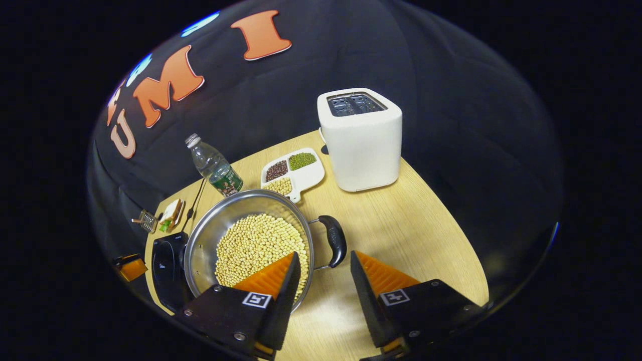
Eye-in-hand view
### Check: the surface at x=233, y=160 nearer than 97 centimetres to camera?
Yes.

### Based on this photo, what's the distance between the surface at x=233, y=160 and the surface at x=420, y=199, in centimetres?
66.2 centimetres.

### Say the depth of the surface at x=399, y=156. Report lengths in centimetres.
23.1 centimetres.

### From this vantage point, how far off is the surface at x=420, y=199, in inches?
9.3 inches.

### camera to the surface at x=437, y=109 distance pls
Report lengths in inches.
17.9 inches.

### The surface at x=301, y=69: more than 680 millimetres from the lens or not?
No.

